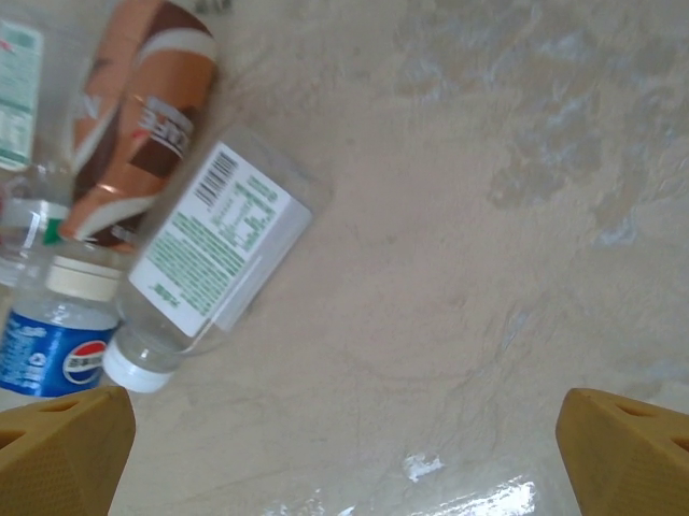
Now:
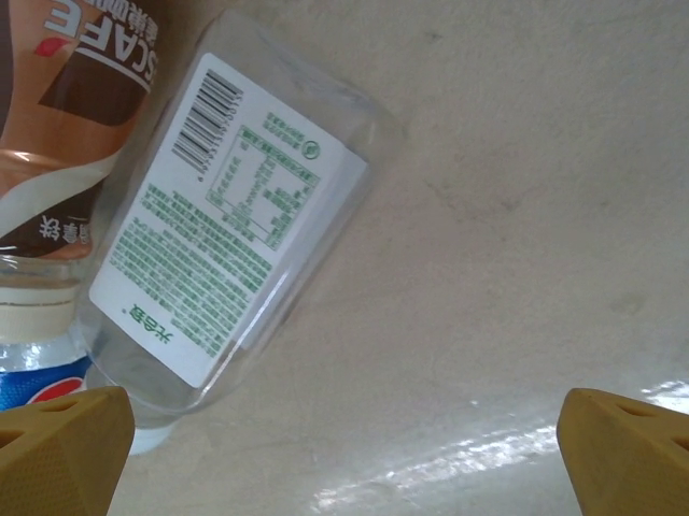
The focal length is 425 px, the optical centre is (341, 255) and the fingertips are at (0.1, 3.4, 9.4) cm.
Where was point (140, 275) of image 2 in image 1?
[164, 265]
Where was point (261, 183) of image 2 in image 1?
[243, 213]
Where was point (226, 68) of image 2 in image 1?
[230, 151]
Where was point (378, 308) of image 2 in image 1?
[312, 302]
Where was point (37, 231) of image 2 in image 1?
[109, 231]
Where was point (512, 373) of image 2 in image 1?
[393, 345]
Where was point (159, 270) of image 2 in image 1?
[177, 262]
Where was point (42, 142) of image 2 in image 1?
[122, 182]
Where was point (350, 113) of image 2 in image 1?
[297, 178]
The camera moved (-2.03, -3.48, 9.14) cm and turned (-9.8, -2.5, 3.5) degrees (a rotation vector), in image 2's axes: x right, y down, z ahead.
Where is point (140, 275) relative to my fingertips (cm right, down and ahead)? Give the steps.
In image 1: (164, 265)
Lens distortion: small
With the camera's turn undone = (164, 265) rotated by (9.8, 2.5, -3.5) degrees = (183, 203)
Shift in y = 203 - 275 = -72 px
Pixels from centre = 203 - 255 = -52 px
Depth = (focal length × move down - pixels from centre × move ahead) / shift = (425 × (-3.48) - (-52) × 9.14) / (-72) = (-1479 - (-475.28)) / (-72) = -1003.72 / (-72) = 13.9 cm
Right of the camera = (x - centre x) × depth / focal length = (140 - 341) × 13.9 / 425 = -6.6 cm
Down from the camera = (y - centre y) × depth / focal length = (275 - 255) × 13.9 / 425 = 0.7 cm
Offset = (right, down, depth) - fingertips = (-6.6, 0.7, 13.9) - (0.1, 3.4, 9.4) = (-6.7, -2.7, 4.5) cm
Would the fingertips close on that exact spot? no
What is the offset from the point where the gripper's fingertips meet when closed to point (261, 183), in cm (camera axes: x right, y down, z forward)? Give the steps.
In image 1: (243, 213)
Lens distortion: small
With the camera's turn undone = (243, 213) rotated by (9.8, 2.5, -3.5) degrees = (255, 144)
Shift in y = 144 - 183 = -39 px
Pixels from centre = 144 - 255 = -111 px
Depth = (focal length × move down - pixels from centre × move ahead) / shift = (425 × (-3.48) - (-111) × 9.14) / (-39) = (-1479 - (-1014.54)) / (-39) = -464.46 / (-39) = 11.9 cm
Right of the camera = (x - centre x) × depth / focal length = (261 - 341) × 11.9 / 425 = -2.2 cm
Down from the camera = (y - centre y) × depth / focal length = (183 - 255) × 11.9 / 425 = -2.0 cm
Offset = (right, down, depth) - fingertips = (-2.2, -2.0, 11.9) - (0.1, 3.4, 9.4) = (-2.3, -5.4, 2.5) cm
Would the fingertips close on that exact spot? no
